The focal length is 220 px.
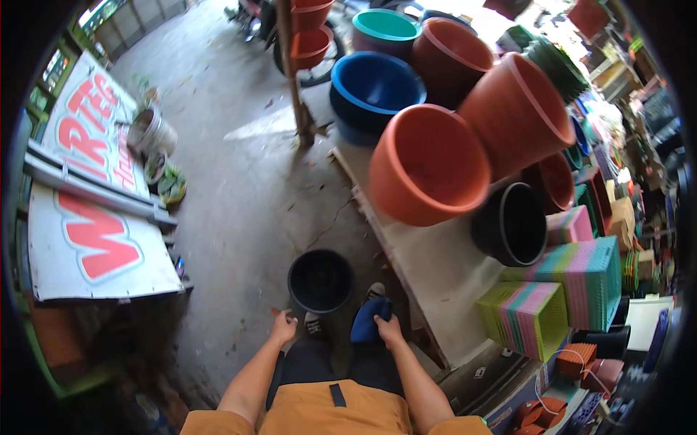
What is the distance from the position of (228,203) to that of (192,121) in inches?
32.69

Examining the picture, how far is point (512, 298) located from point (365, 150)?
0.772 metres

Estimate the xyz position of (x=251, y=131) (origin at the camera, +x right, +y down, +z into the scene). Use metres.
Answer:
(-0.673, -0.606, 1.331)

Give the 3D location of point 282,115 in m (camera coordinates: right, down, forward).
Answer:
(-0.469, -0.725, 1.383)

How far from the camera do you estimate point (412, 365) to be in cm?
43.1

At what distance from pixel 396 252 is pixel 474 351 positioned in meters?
0.648

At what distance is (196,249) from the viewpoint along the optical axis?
116.5 cm

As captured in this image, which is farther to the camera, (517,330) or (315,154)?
(315,154)

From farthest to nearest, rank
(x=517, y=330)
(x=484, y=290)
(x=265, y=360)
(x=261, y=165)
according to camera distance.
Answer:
(x=261, y=165) → (x=484, y=290) → (x=517, y=330) → (x=265, y=360)

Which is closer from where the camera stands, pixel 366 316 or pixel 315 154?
pixel 366 316

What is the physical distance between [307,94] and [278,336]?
0.970 meters

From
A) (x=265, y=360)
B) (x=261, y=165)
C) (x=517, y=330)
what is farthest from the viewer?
(x=261, y=165)

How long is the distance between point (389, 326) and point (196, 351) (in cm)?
133.3

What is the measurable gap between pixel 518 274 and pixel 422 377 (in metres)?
0.631

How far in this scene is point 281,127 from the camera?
54.96 inches

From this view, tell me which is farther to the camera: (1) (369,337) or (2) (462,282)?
(2) (462,282)

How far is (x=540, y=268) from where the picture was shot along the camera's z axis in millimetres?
609

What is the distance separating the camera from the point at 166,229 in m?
1.061

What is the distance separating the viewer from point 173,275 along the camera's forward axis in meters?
0.959

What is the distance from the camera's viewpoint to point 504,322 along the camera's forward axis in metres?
0.628

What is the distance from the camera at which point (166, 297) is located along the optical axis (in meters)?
0.912

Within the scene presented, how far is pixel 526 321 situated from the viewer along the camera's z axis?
0.509 m

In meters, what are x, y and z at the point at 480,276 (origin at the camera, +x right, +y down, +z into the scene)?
(0.575, 0.248, 0.847)
